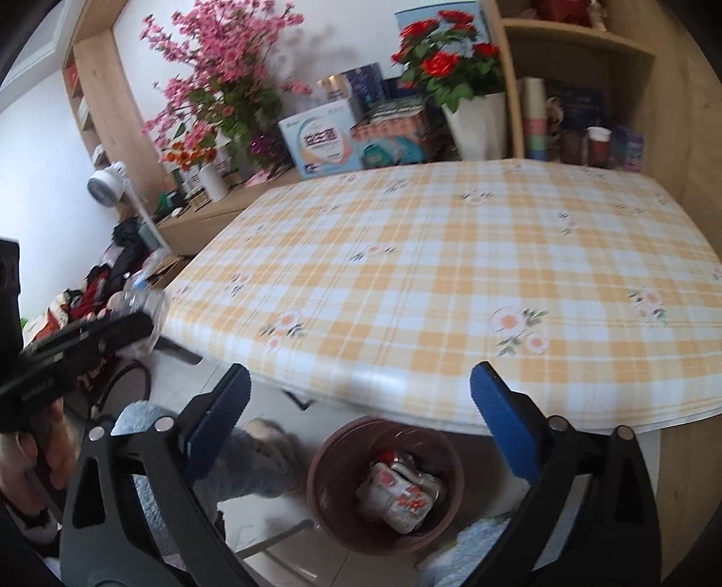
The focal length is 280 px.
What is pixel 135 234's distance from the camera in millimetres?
1387

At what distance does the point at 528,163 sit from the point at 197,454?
71.8 centimetres

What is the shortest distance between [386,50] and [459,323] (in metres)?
0.98

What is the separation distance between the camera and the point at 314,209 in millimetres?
606

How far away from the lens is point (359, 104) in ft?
2.40

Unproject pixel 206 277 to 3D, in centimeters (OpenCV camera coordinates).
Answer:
(-33.4, -2.7, 53.2)

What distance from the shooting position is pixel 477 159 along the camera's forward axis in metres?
0.61

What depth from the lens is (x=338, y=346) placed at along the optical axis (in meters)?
0.30

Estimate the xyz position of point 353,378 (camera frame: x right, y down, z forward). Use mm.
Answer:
(-9, 90, 272)

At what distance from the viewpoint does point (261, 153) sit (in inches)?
41.93

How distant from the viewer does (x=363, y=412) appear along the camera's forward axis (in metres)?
0.27

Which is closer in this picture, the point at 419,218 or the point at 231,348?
the point at 231,348

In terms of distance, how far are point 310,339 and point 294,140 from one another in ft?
2.54

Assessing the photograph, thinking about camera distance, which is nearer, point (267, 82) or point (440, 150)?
point (440, 150)

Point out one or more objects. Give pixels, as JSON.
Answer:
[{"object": "clear wrapper", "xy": [140, 303]}, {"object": "fan", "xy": [106, 181]}]

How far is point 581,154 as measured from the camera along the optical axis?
487mm

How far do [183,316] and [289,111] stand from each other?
102.9 cm

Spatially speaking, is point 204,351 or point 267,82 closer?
point 204,351
